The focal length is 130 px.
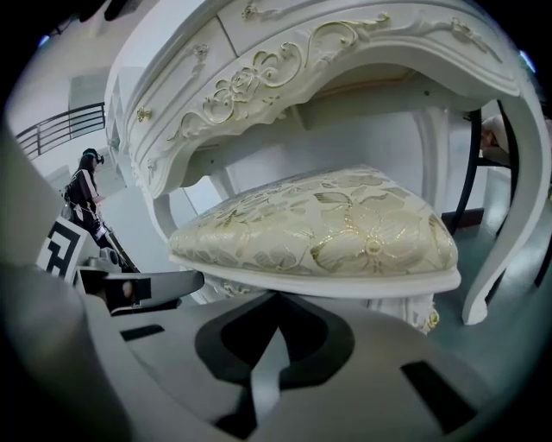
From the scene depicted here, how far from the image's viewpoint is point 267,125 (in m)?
0.444

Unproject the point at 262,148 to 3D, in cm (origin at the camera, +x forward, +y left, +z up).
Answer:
(51.6, 7.0, 33.1)

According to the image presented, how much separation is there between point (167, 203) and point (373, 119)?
2.530ft

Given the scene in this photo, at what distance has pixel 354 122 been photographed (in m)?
0.348

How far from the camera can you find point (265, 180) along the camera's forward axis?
2.047 ft

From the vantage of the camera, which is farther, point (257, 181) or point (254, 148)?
point (257, 181)

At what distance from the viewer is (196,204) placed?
876 millimetres

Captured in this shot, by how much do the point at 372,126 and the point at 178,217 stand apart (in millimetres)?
1260

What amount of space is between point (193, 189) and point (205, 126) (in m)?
0.811

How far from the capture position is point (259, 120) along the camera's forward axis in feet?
0.460

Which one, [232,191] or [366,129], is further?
[232,191]

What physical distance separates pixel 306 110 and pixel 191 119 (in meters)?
0.406

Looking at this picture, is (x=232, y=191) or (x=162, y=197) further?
(x=232, y=191)

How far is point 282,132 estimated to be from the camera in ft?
1.475

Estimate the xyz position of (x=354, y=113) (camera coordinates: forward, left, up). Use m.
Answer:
(0.325, -0.259, 0.376)

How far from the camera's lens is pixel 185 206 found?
0.906 meters

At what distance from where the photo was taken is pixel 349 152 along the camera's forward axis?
423mm
